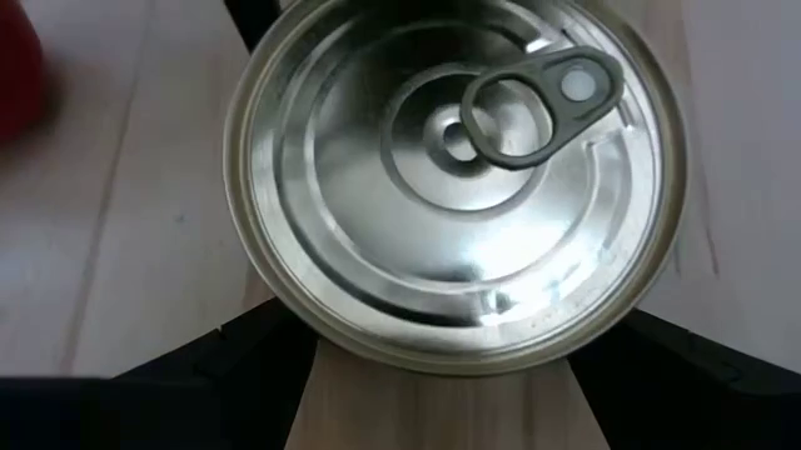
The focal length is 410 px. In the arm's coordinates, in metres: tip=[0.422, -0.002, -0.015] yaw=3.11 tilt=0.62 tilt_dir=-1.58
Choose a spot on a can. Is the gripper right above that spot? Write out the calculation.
Can: at (457, 169)
Going straight down, the gripper lands at: (441, 296)
Gap right in the image ~ 0.000 m
Gap up in the image ~ 0.019 m
Image right, in the arm's axes = (cos(yaw), sin(yaw)) = (cos(3.11), sin(3.11)) = (-1.000, 0.032)
Image up, in the arm's axes = (-sin(yaw), cos(yaw)) = (-0.032, -1.000)
Move = gap right * image right + gap up * image up = 0.000 * (-1.000, 0.032) + 0.019 * (-0.032, -1.000) = (-0.001, -0.019) m
Goal = tip + move = (0.422, -0.002) + (-0.001, -0.019) = (0.421, -0.021) m
Distance to move = sqrt((-0.001)**2 + (-0.019)**2) = 0.019 m
Lined up (within 0.02 m)? 0.019 < 0.02, so yes
